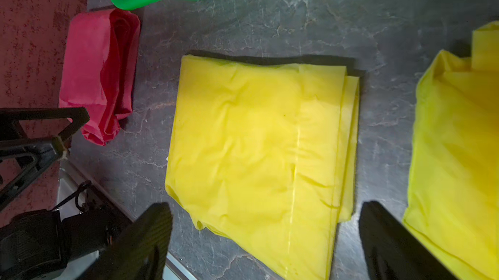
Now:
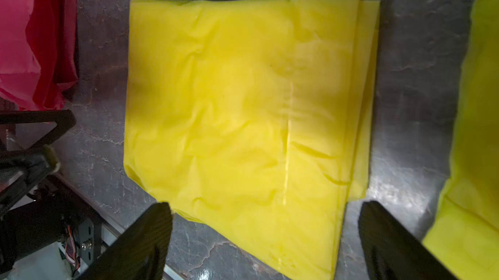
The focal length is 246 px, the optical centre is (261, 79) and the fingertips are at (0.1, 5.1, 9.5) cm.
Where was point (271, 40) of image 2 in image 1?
[284, 97]
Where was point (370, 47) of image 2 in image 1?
[352, 109]
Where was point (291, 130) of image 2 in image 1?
[297, 164]
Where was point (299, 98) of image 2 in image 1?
[303, 141]
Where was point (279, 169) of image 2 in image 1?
[288, 194]
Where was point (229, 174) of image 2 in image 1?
[250, 196]
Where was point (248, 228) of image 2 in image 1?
[262, 241]
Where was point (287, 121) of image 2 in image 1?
[295, 158]
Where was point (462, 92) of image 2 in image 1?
[414, 145]
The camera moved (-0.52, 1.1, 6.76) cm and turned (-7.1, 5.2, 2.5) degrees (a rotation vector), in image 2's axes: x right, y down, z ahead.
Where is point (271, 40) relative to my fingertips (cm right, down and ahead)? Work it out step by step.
Same point in image 1: (284, 97)
Lens distortion: small, but non-square pixels can throw off triangulation
Depth by eye ≈ 16.6 cm
Right of the camera ≈ 0.7 cm
Down from the camera ≈ -2.4 cm
From the fingertips = (right, down, depth) − fingertips = (0.7, -2.4, 16.6) − (0.1, 5.1, 9.5) = (0.6, -7.5, 7.1) cm
Between the fingers? no
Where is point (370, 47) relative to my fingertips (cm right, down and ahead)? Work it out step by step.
Same point in image 1: (352, 109)
Lens distortion: small
Corrected for the turn = (352, 109) rotated by (7.1, -5.2, -2.5) degrees = (327, 75)
Parallax in x = 327 − 370 = -43 px
Pixels from centre = 327 − 261 = 66 px
Depth = (focal length × move right − pixels from centre × move ahead) / parallax = (246 × (-0.52) − 66 × 6.76) / (-43) = (-127.92 − 446.16) / (-43) = -574.08 / (-43) = 13.4 cm
Right of the camera = (x − centre x) × depth / focal length = (370 − 261) × 13.4 / 246 = 5.9 cm
Down from the camera = (y − centre y) × depth / focal length = (47 − 79) × 13.4 / 246 = -1.7 cm
From the fingertips = (right, down, depth) − fingertips = (5.9, -1.7, 13.4) − (0.1, 5.1, 9.5) = (5.8, -6.8, 3.9) cm
Between the fingers? no
